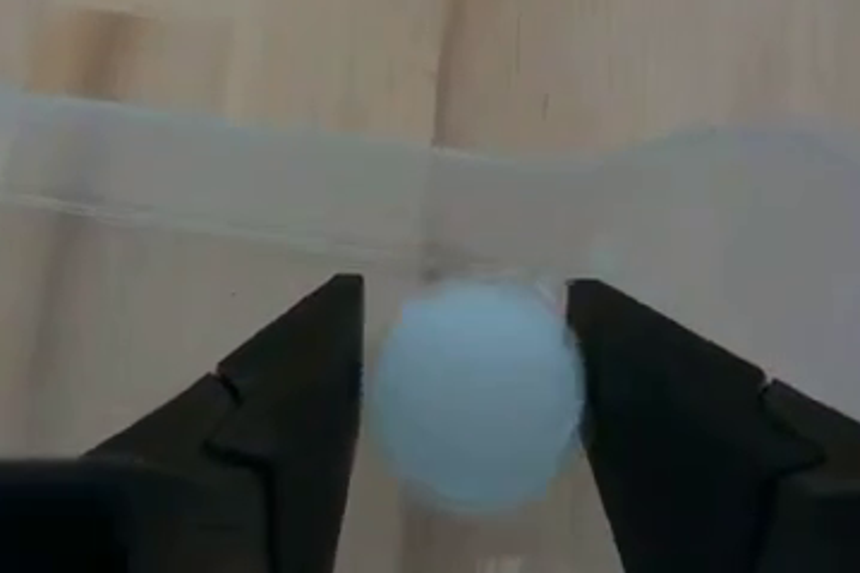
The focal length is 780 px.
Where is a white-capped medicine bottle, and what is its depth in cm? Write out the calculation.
Location: (473, 394)
Endpoints: (476, 276), (476, 519)
Apparent size = 519 - 276 = 243 px
Real size ≈ 2.8 cm
Depth = focal length * real size / apparent size = 780 * 2.8 / 243 = 9.0 cm
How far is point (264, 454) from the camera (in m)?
0.06
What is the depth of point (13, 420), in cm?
15.0
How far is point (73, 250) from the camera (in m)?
0.16
